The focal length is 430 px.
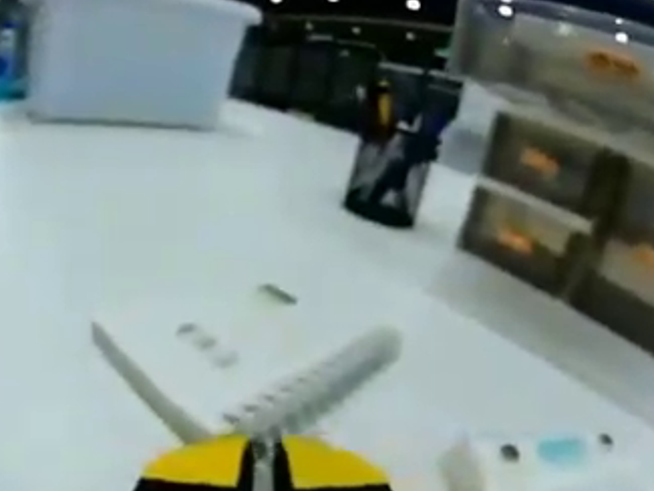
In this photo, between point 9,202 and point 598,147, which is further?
point 598,147

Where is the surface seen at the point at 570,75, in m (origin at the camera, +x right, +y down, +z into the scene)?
(0.146, -0.097, 0.207)

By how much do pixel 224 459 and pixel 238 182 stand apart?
376mm

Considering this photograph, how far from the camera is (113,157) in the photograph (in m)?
0.422

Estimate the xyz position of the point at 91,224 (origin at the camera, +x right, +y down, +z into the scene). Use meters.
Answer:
(-0.154, -0.014, 0.250)

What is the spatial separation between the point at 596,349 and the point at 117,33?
0.701 metres

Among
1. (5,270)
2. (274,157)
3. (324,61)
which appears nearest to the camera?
(5,270)

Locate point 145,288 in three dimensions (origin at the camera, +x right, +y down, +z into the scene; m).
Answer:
(-0.090, 0.022, 0.200)

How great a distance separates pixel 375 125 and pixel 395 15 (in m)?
5.289

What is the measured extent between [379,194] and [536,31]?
9.14 inches

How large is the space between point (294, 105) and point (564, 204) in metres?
5.662

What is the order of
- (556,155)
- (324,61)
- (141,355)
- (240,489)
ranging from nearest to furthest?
(240,489), (141,355), (556,155), (324,61)

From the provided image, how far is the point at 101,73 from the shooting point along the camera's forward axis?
552 millimetres

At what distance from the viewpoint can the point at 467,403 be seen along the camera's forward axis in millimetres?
177

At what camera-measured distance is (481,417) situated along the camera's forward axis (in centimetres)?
16.9

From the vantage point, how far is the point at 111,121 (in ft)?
1.994

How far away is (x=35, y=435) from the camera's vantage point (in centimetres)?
9.9

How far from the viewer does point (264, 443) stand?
125 millimetres

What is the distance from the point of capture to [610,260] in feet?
0.921

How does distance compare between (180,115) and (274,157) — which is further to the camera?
(180,115)

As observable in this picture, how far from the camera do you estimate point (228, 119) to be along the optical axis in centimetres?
96.0

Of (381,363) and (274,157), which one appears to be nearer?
(381,363)
